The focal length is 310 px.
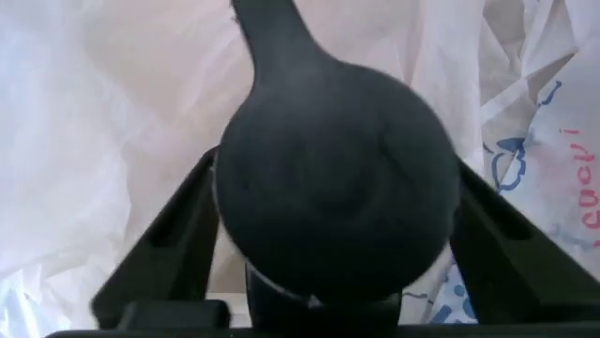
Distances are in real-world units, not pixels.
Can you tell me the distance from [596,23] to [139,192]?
0.267 m

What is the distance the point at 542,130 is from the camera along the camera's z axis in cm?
16.1

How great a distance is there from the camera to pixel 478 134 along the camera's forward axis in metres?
0.157

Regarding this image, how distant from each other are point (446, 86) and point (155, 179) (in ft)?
0.541

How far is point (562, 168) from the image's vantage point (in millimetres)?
156

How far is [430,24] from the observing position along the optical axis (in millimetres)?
176

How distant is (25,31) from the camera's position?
0.188 metres

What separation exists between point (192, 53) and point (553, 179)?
0.691 ft

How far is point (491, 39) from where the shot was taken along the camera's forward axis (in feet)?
0.560

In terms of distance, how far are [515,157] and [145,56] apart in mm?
215

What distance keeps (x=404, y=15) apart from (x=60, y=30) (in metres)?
0.211

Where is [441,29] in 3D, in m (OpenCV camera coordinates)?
(0.082, -0.080, 0.174)

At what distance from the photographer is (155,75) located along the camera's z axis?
179mm

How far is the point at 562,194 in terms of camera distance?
15.2 centimetres

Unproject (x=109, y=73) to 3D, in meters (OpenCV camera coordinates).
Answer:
(-0.113, -0.056, 0.180)

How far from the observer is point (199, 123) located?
170 mm

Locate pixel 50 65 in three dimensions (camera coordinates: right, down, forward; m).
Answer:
(-0.150, -0.062, 0.181)

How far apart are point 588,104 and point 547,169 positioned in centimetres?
4.4
